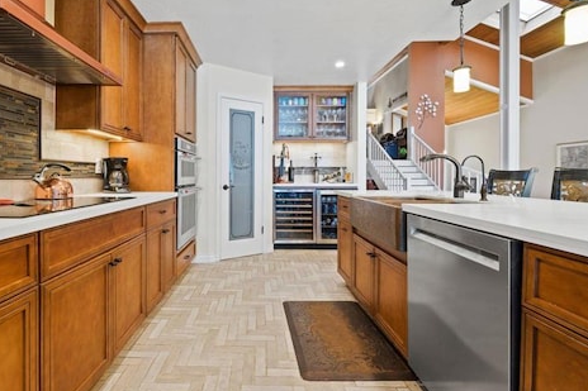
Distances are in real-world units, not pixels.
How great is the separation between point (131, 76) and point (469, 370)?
3.08m

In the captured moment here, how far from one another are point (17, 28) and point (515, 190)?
10.7 ft

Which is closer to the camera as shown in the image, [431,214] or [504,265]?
[504,265]

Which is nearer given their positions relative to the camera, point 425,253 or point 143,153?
point 425,253

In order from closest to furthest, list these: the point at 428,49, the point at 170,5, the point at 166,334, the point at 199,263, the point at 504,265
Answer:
the point at 504,265, the point at 166,334, the point at 170,5, the point at 199,263, the point at 428,49

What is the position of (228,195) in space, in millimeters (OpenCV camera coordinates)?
(-871, 1, 4394)

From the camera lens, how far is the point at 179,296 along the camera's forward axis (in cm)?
294

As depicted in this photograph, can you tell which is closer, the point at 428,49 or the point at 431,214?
the point at 431,214

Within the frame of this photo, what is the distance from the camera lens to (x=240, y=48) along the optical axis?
3.83 m

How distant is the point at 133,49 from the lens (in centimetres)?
293

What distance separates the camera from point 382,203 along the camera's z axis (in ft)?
7.16

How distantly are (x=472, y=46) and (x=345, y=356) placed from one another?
24.6 feet

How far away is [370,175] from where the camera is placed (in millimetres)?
6577

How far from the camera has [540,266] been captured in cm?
105

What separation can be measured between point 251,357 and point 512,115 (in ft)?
10.0

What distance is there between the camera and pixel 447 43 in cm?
712

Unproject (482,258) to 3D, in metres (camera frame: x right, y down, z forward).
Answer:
(0.62, 0.22, 1.24)

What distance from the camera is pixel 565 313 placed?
96 centimetres

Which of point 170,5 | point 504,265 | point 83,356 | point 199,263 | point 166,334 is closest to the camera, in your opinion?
point 504,265

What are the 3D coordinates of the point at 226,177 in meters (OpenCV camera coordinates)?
(-0.89, -0.23, 4.35)

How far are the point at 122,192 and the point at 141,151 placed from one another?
52 cm

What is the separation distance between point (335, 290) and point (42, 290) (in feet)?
8.47

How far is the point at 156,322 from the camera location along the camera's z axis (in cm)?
239
